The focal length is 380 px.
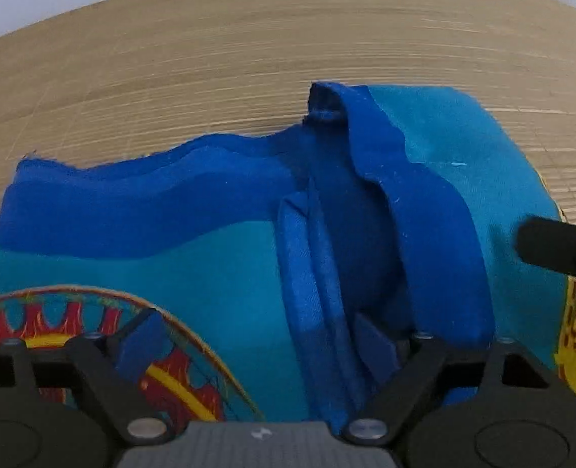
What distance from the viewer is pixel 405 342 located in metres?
0.103

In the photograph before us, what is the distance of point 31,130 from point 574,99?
540mm

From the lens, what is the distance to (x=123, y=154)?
0.843 feet

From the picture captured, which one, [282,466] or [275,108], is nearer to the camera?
[282,466]

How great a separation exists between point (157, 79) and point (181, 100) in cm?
5.3

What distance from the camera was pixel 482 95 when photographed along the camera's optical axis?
284 millimetres

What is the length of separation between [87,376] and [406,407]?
67 millimetres

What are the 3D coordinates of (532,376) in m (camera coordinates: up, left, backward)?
(-0.035, -0.060, -0.073)

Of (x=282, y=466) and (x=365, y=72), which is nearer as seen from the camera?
(x=282, y=466)

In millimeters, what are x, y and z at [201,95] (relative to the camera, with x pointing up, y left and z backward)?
(116, 71, -296)

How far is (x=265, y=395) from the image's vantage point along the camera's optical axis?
15.2cm

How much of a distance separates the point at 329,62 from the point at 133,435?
1.082ft

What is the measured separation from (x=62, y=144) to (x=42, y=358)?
25.7cm

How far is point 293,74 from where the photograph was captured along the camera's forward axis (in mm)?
306

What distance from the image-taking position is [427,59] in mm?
320

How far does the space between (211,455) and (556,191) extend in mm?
269

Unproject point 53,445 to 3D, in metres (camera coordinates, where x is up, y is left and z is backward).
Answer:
(-0.036, 0.038, -0.047)

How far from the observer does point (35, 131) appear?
0.956 feet

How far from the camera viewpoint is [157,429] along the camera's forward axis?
5.7cm

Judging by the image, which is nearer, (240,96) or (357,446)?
(357,446)

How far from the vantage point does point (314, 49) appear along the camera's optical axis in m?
0.334
